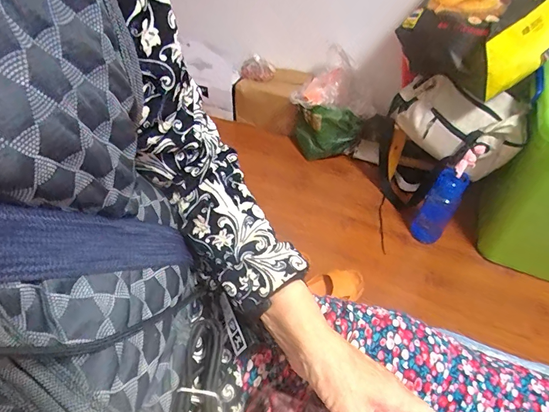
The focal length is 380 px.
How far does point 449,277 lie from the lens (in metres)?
1.158

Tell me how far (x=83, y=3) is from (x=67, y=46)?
2.3cm

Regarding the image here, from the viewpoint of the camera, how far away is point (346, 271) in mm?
1145

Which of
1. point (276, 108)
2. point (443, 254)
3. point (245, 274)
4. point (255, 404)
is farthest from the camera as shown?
point (276, 108)

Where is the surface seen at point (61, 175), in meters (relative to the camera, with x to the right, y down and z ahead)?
(-0.102, -0.015, 0.183)

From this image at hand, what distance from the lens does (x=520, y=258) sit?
52.32 inches

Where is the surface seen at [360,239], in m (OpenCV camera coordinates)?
(0.287, 0.113, 1.272)

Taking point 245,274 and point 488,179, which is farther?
point 488,179

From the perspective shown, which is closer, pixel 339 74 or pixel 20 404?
pixel 20 404

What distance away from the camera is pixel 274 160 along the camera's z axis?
160.7cm

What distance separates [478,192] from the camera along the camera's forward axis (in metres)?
1.391

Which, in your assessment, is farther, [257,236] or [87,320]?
[257,236]

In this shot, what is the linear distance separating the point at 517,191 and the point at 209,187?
1.195m

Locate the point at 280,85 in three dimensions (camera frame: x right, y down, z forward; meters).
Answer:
(0.024, -0.479, 1.528)

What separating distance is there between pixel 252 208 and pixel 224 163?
52 millimetres

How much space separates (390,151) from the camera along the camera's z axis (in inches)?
55.58

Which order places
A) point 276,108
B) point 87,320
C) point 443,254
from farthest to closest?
point 276,108, point 443,254, point 87,320

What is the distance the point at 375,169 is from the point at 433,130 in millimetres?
369

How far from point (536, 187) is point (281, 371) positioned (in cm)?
108.9

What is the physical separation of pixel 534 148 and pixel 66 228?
1.162 meters

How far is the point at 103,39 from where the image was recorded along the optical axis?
193 millimetres

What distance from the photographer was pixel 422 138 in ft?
3.920

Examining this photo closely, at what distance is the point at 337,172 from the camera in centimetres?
157.3
